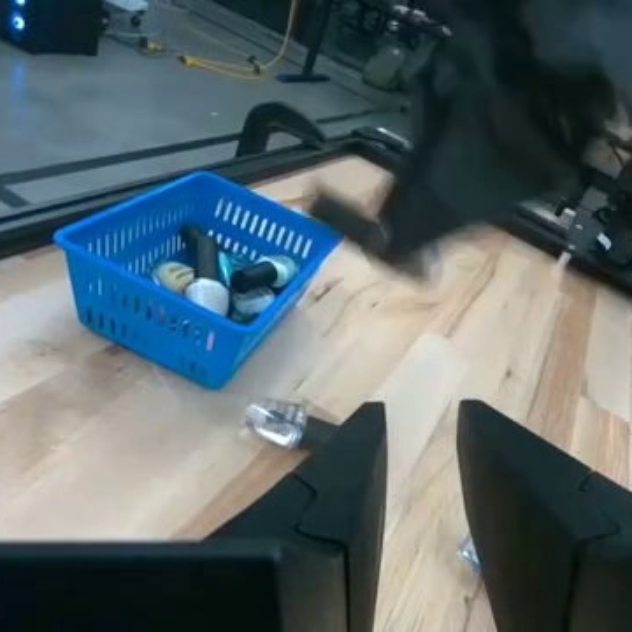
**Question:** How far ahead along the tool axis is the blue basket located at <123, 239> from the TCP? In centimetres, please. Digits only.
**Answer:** 23.6

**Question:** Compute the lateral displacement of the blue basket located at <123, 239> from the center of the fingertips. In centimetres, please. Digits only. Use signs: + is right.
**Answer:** -16.1

